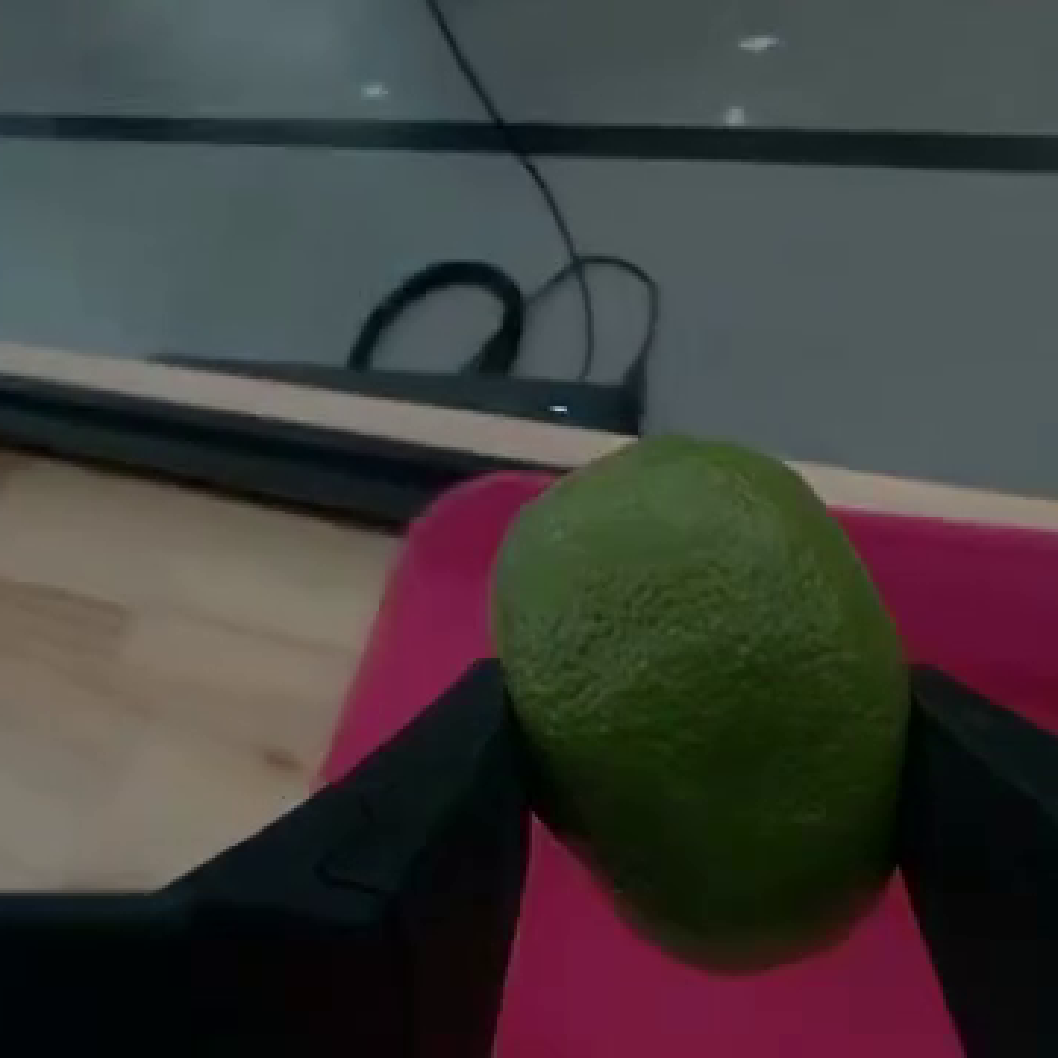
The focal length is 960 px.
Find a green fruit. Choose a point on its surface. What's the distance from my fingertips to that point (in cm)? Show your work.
Where the fingertips would meet: pixel (717, 698), depth ≈ 10.9 cm
Green fruit: pixel (695, 636), depth ≈ 8.7 cm
Forward = object depth − fingertip depth = 8.7 − 10.9 = -2.2 cm
Right of the fingertips ≈ -0.4 cm
Down from the fingertips ≈ -0.9 cm
Distance = √(forward² + right² + down²) = √((-2.2)² + (-0.4)² + (-0.9)²) = 2.4 cm
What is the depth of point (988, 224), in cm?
132.6
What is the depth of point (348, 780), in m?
0.074
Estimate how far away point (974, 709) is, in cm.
9.1
